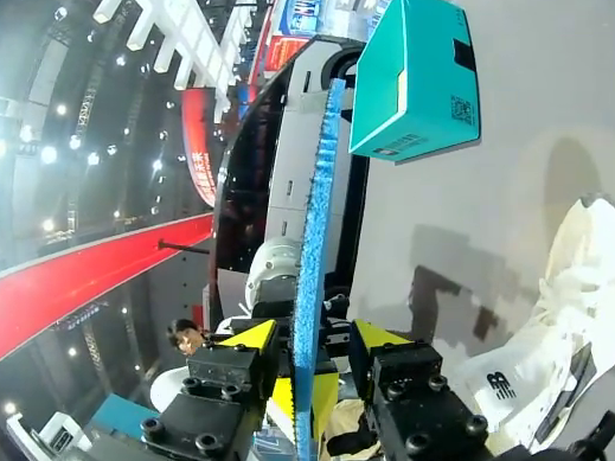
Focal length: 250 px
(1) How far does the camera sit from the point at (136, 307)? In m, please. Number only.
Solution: 5.01
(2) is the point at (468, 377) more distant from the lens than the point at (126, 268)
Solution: No
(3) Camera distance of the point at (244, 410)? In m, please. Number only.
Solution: 0.06
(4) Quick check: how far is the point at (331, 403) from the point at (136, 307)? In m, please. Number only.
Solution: 6.75
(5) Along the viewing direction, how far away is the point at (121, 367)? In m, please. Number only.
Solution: 4.17
